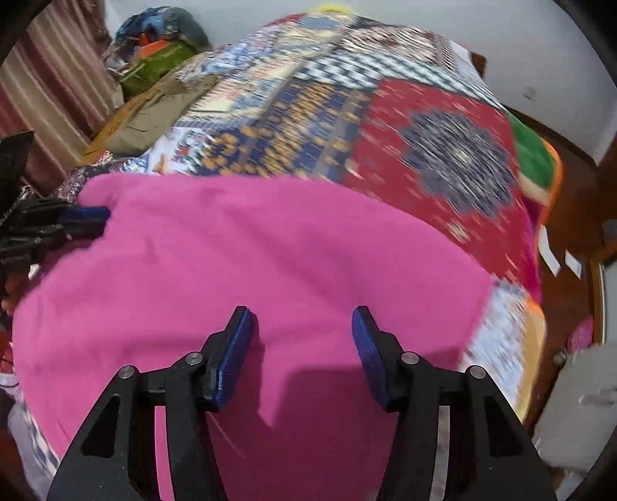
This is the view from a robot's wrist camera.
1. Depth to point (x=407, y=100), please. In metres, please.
0.191 metres.
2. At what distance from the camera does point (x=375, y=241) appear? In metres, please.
0.125 metres.
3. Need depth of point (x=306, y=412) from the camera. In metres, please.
0.094 metres.
